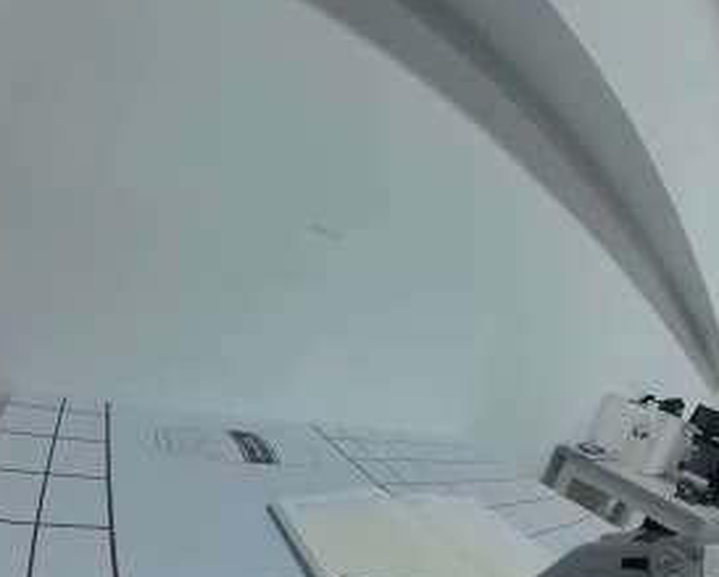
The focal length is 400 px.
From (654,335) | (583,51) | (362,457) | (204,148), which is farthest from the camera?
(654,335)

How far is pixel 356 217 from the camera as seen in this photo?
0.587 meters

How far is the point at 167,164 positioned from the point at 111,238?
0.340ft

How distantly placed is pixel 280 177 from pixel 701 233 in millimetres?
1418

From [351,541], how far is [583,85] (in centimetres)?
83.7

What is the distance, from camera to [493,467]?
640mm

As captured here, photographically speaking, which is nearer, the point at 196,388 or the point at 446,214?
the point at 196,388

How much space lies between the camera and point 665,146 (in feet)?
2.792

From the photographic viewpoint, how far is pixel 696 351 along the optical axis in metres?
2.055

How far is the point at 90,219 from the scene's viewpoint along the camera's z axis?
39.6cm

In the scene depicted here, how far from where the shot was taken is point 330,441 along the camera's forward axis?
1.766 feet

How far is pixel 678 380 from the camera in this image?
74.86 inches

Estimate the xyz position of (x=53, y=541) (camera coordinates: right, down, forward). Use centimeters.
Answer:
(-20.0, 15.2, 18.1)

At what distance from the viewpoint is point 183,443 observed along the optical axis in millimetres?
385

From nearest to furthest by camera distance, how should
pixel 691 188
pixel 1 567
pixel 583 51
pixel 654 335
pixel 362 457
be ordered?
1. pixel 1 567
2. pixel 362 457
3. pixel 583 51
4. pixel 691 188
5. pixel 654 335

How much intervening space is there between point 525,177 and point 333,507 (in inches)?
28.40

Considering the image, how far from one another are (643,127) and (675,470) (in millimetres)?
1218

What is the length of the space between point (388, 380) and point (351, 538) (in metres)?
0.375

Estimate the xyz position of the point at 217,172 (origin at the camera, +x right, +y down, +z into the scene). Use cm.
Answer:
(-16.7, -14.3, 47.1)

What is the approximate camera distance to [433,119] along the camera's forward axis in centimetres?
64.0

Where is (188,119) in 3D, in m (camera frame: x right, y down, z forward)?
(-0.193, -0.202, 0.443)

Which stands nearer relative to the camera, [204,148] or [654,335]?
[204,148]

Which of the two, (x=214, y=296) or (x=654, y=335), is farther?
(x=654, y=335)
